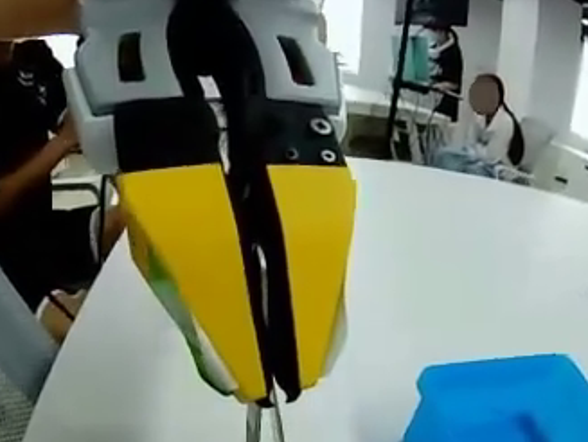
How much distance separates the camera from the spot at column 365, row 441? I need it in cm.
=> 18.5 centimetres
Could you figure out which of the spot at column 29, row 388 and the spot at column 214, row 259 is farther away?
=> the spot at column 29, row 388
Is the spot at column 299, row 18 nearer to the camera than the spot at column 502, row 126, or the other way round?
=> the spot at column 299, row 18
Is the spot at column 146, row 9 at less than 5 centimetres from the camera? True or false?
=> false
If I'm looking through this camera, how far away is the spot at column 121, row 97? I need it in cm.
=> 7.9 centimetres
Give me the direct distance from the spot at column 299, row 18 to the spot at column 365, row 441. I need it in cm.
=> 20.7 centimetres
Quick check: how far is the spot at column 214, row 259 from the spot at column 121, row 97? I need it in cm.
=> 4.6 centimetres
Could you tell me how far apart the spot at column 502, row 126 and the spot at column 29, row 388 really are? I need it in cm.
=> 243.8 centimetres
